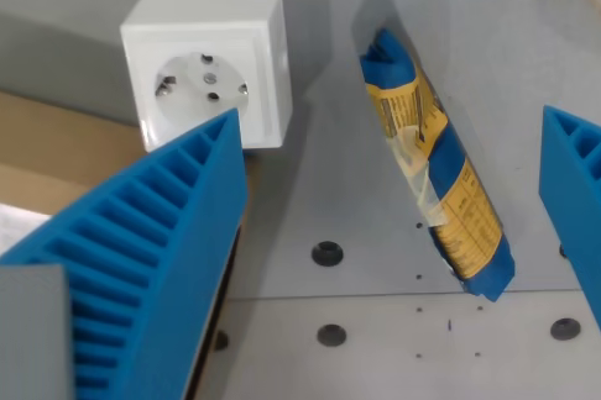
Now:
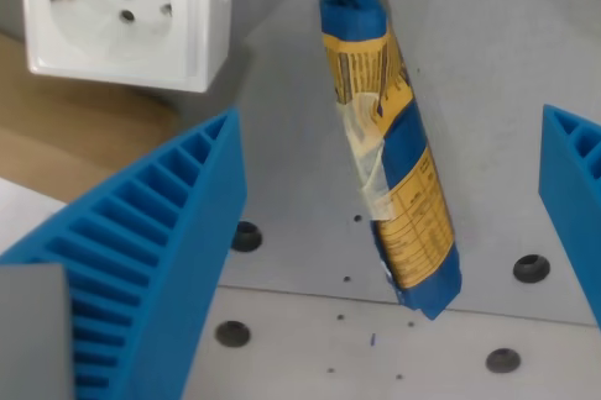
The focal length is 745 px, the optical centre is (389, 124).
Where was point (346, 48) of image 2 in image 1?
[386, 94]
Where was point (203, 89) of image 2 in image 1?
[279, 144]
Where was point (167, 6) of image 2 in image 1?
[243, 86]
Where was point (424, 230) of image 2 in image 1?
[475, 228]
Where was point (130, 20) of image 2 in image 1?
[215, 99]
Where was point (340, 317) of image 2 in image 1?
[419, 310]
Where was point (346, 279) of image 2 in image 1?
[418, 277]
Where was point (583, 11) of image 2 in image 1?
[578, 29]
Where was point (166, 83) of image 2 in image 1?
[250, 144]
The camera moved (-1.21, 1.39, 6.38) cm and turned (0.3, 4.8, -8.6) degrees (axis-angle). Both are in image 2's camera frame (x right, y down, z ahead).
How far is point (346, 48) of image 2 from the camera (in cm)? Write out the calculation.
Same point in image 1: (386, 94)
Lens distortion: small
With the camera's turn undone = (386, 94) rotated by (-0.3, -4.8, 8.6) degrees = (328, 93)
Parallax in y = 93 - 48 = 45 px
Pixels from centre = 93 - 124 = -31 px
Depth = (focal length × move down - pixels from centre × move ahead) / parallax = (745 × 1.39 - (-31) × 6.38) / 45 = (1035.55 - (-197.78)) / 45 = 1233.33 / 45 = 27.4 cm
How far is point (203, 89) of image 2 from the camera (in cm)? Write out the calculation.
Same point in image 1: (279, 144)
Lens distortion: small
With the camera's turn undone = (279, 144) rotated by (-0.3, -4.8, 8.6) degrees = (212, 127)
Parallax in y = 127 - 89 = 38 px
Pixels from centre = 127 - 124 = 3 px
Depth = (focal length × move down - pixels from centre × move ahead) / parallax = (745 × 1.39 - 3 × 6.38) / 38 = (1035.55 - 19.14) / 38 = 1016.41 / 38 = 26.7 cm
